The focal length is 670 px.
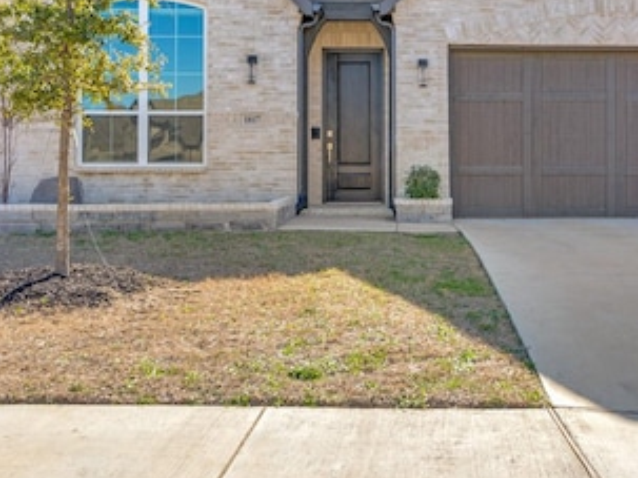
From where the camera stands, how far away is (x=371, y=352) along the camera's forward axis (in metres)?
5.05

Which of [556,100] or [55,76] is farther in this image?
[556,100]

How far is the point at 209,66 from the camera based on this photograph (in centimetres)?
1148

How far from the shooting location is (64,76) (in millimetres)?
6794

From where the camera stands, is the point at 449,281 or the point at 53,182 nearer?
the point at 449,281

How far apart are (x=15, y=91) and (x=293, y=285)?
10.7 ft

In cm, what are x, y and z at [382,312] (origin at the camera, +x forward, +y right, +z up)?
(592, 57, -62)

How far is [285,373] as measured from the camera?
4.75 metres

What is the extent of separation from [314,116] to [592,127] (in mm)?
5032

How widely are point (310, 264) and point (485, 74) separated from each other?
5.28m

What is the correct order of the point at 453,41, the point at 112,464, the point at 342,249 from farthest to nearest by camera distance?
the point at 453,41
the point at 342,249
the point at 112,464

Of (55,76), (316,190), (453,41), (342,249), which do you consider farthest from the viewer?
(316,190)

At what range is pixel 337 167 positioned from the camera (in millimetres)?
12759

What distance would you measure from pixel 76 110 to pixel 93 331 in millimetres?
2632

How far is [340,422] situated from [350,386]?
48 cm

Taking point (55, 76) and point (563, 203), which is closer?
point (55, 76)

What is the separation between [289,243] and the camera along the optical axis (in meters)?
8.98

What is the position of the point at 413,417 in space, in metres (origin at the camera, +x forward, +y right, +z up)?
(4.02, 0.57, -1.03)

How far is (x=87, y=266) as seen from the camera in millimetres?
7653

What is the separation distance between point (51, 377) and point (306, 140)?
8006mm

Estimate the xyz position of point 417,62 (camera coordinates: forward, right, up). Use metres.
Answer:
(10.90, 1.66, 2.97)

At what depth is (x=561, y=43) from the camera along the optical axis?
10593 mm

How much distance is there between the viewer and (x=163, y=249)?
29.1 feet
